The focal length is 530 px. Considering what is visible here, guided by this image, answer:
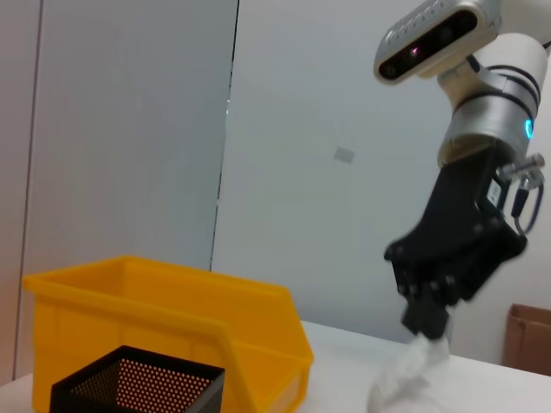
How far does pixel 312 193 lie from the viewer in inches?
34.21

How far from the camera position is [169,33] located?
0.683 m

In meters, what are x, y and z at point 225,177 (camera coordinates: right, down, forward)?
(-0.085, -0.048, 0.890)

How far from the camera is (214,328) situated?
37.5 centimetres

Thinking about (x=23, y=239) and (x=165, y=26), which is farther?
(x=165, y=26)

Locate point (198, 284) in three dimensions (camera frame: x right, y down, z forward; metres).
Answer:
(-0.076, 0.078, 0.523)

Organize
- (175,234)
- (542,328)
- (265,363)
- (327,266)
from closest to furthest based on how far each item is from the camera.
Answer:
(265,363) < (175,234) < (327,266) < (542,328)

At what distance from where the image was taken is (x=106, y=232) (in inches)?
24.13

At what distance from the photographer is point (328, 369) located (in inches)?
24.81

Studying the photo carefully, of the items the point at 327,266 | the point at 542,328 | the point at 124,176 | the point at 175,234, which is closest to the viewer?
the point at 124,176

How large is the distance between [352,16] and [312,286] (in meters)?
0.437

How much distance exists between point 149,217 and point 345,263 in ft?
1.108

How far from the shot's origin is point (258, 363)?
500 millimetres

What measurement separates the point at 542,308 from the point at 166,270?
8.083ft

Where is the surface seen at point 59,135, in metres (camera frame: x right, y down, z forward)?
(-0.212, -0.070, 0.523)

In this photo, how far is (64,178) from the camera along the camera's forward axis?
53.8 centimetres

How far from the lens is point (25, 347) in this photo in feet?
1.706

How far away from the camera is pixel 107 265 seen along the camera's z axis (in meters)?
0.523

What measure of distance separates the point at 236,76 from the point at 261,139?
113 millimetres

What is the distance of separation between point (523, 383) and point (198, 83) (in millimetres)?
585

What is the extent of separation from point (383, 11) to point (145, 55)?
0.396 meters

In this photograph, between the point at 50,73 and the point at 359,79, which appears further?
the point at 359,79

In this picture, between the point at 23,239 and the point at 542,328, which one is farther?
the point at 542,328
